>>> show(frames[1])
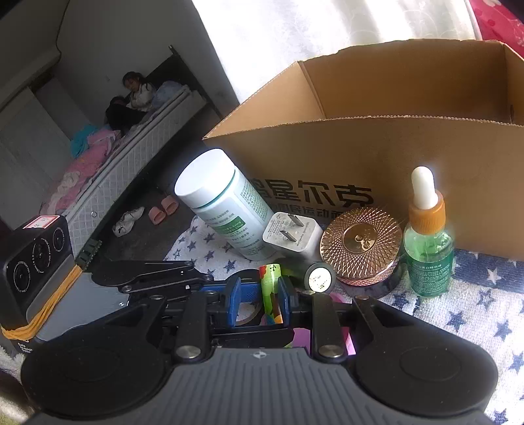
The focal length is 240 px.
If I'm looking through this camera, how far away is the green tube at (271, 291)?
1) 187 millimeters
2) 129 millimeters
2

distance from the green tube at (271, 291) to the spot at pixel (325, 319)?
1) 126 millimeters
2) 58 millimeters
2

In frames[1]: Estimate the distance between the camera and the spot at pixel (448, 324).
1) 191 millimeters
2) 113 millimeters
2

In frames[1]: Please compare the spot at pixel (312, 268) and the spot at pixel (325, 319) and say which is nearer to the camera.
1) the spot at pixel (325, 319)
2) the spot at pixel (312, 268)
1

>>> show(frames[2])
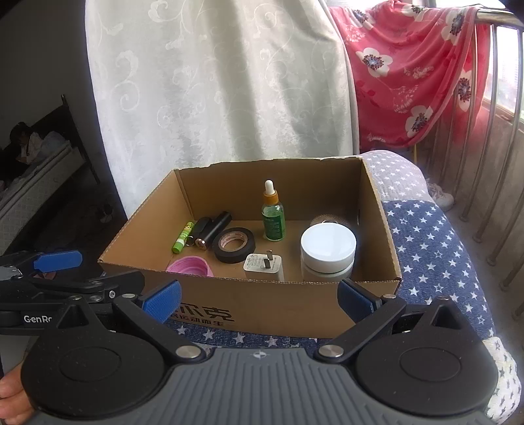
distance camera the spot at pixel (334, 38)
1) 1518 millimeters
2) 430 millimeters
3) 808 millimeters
3

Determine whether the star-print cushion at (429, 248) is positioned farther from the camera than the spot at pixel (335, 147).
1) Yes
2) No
2

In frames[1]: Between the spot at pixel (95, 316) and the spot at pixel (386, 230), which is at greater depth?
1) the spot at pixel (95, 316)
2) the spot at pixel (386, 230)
2

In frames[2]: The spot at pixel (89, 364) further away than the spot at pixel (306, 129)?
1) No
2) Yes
1

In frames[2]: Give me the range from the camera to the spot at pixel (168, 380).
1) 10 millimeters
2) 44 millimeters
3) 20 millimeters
2

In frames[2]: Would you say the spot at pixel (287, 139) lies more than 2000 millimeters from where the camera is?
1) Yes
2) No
2

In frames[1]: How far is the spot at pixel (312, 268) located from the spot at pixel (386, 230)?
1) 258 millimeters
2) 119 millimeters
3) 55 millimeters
3

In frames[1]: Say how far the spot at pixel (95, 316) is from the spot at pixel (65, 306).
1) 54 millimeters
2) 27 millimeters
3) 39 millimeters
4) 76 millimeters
2

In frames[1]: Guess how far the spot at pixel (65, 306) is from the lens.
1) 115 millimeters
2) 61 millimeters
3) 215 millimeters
1

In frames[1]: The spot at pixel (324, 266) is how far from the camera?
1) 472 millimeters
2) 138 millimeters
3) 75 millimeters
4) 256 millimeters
2

